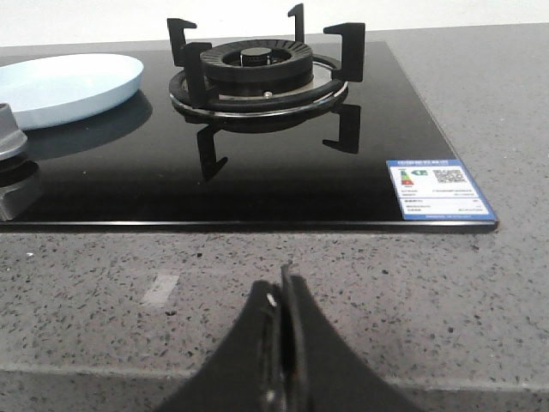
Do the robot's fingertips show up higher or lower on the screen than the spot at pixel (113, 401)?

higher

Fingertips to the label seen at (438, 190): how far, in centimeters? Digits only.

16

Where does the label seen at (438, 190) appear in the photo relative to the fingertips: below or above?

above

